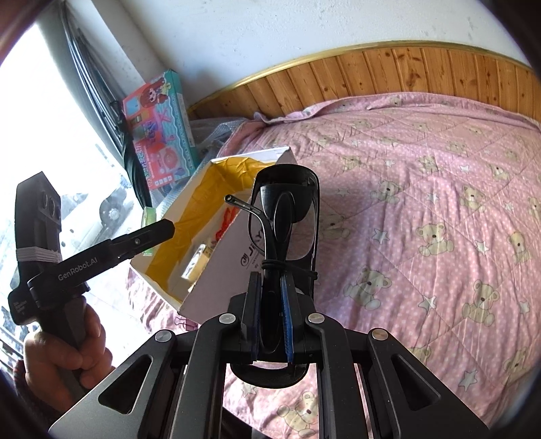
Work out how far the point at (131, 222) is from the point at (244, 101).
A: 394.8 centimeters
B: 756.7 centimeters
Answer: A
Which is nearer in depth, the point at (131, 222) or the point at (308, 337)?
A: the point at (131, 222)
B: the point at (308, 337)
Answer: B
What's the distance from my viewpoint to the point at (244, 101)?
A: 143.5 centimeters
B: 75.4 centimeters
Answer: B
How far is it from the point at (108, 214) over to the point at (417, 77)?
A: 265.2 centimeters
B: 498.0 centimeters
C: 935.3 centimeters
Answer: B
